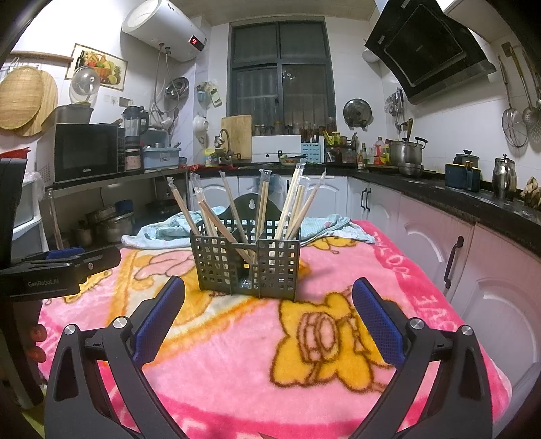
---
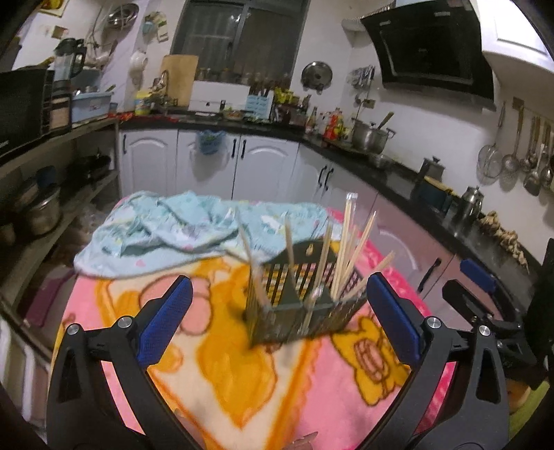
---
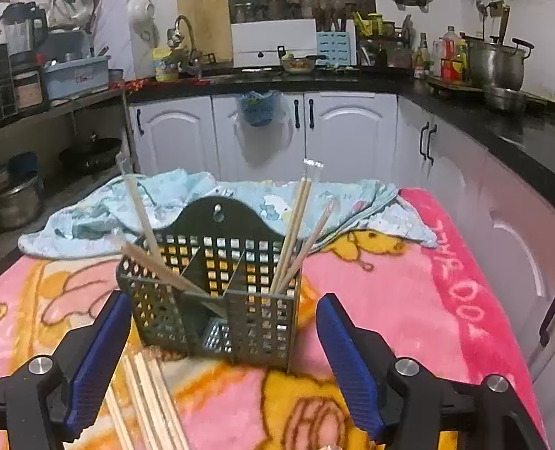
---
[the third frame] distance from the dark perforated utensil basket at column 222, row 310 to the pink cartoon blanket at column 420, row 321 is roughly 0.24 m
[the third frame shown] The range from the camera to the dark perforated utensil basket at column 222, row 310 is 0.31 m.
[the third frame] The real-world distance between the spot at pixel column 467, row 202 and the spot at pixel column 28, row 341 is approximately 0.88 m.
